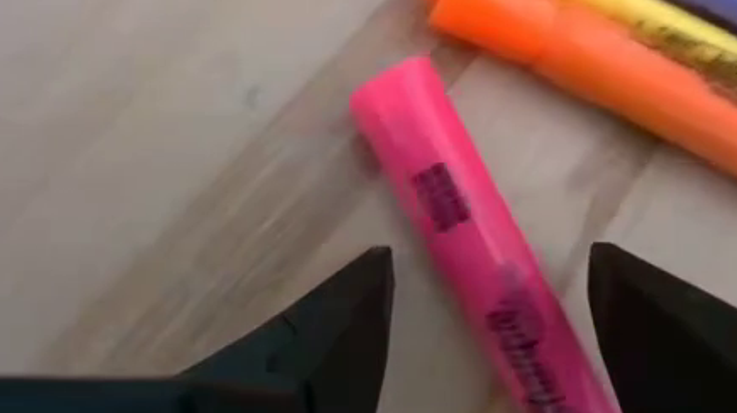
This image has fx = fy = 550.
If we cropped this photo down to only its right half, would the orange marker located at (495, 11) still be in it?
yes
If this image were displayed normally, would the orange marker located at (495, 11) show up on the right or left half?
right
